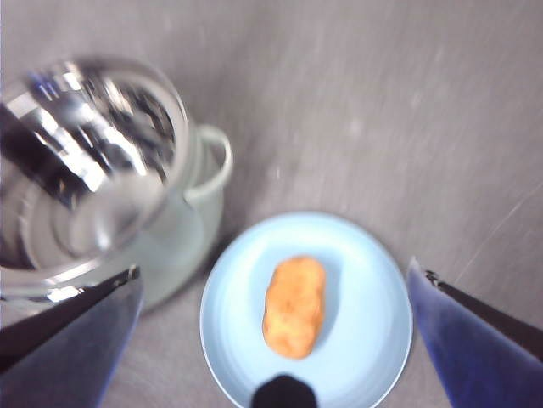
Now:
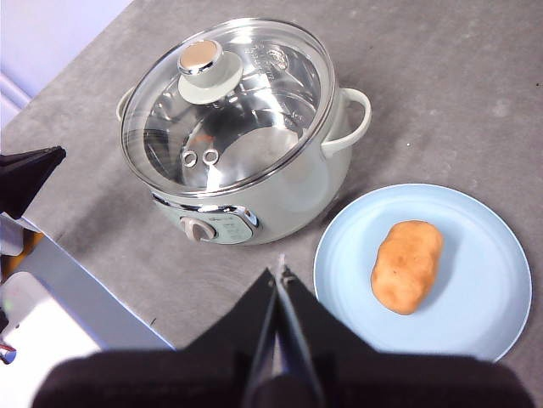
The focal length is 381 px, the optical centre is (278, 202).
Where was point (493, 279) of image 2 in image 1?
[376, 299]
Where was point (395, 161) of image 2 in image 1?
[269, 192]
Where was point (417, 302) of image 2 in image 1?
[311, 345]
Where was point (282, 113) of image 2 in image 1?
[139, 154]
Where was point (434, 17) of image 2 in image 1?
[282, 39]
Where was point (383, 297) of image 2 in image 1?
[278, 347]
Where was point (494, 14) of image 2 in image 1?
[336, 34]
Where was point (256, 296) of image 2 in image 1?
on the gripper
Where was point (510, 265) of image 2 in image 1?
[388, 283]
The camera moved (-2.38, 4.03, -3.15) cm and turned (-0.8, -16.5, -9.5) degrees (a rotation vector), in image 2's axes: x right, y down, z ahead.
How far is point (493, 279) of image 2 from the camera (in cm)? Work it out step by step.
Same point in image 1: (376, 299)
Lens distortion: small
Without the rotation = (376, 299) rotated by (0.8, 16.5, 9.5) degrees = (485, 331)
Shift in y = 331 − 279 = 52 px
Pixels from centre = 331 − 202 = 129 px
Depth = (focal length × move down − pixels from centre × move ahead) ÷ shift = (381 × 4.03 − 129 × (-3.15)) ÷ 52 = (1535.43 − (-406.35)) ÷ 52 = 1941.78 ÷ 52 = 37.3 cm
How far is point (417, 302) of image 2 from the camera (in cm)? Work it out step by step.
Same point in image 1: (311, 345)
Lens distortion: small
Without the rotation = (311, 345) rotated by (0.8, 16.5, 9.5) degrees = (401, 360)
Shift in y = 360 − 302 = 58 px
Pixels from centre = 360 − 202 = 158 px
Depth = (focal length × move down − pixels from centre × move ahead) ÷ shift = (381 × 4.03 − 158 × (-3.15)) ÷ 58 = (1535.43 − (-497.7)) ÷ 58 = 2033.13 ÷ 58 = 35.1 cm
